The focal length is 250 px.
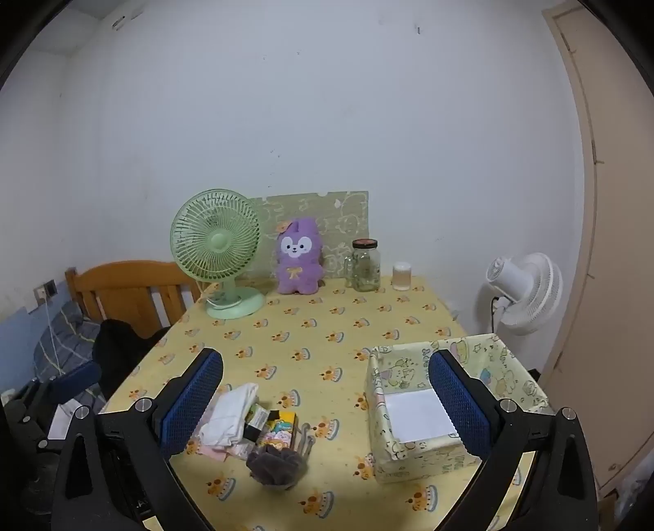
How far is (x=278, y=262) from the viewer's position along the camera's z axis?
29.02 inches

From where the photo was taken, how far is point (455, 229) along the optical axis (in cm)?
75.0

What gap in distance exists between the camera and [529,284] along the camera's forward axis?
604 mm

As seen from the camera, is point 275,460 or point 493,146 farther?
point 493,146

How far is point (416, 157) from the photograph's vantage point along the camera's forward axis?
2.213 ft

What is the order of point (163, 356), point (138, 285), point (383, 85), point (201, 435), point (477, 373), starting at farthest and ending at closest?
point (138, 285) → point (383, 85) → point (163, 356) → point (477, 373) → point (201, 435)

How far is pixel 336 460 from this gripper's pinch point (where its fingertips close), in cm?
22.1

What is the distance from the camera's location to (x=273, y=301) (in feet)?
2.255

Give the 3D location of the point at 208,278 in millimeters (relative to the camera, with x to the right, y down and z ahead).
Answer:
(-269, -4, 539)

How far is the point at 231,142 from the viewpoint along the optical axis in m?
0.663

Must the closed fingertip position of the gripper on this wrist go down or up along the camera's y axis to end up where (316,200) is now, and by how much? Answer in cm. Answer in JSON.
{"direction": "up", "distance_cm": 27.7}

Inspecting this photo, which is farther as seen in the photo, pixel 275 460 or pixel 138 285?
pixel 138 285

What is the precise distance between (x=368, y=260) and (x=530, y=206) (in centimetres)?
70.7

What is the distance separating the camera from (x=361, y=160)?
688 mm

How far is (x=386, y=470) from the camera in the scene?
188 mm

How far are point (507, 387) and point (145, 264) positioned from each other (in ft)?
3.549

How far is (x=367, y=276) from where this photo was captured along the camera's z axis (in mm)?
701

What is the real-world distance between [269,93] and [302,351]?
0.734m

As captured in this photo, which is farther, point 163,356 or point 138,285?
point 138,285

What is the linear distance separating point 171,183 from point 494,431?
3.112 feet

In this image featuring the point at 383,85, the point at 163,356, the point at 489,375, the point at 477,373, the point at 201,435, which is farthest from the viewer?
the point at 383,85

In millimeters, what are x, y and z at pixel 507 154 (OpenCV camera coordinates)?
(645, -448, 637)

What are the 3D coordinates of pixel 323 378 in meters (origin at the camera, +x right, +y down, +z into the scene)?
(-0.002, 0.164, 0.399)

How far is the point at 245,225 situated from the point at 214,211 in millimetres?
78

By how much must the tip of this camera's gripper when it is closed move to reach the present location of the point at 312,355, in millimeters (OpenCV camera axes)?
(-24, 106, 329)

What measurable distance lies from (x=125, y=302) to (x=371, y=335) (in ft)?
3.341

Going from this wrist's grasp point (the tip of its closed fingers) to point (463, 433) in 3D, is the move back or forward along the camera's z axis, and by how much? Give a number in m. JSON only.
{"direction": "back", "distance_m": 0.060}
